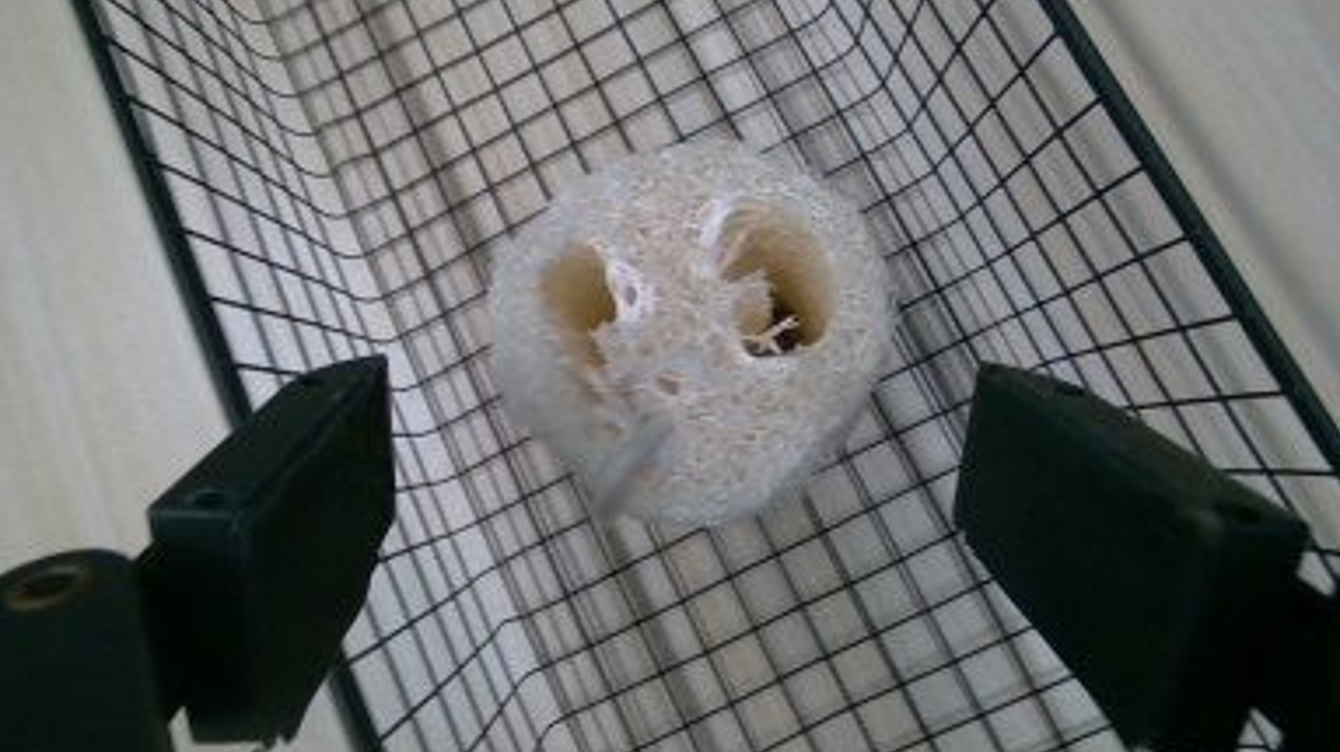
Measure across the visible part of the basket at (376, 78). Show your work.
Real span ≈ 16.5 cm
Edge pixels: (201, 341), (1278, 341)
Span in the image = 1278 - 201 = 1077 px
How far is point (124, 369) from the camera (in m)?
0.216
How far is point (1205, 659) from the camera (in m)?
0.064
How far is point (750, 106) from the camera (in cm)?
19.9
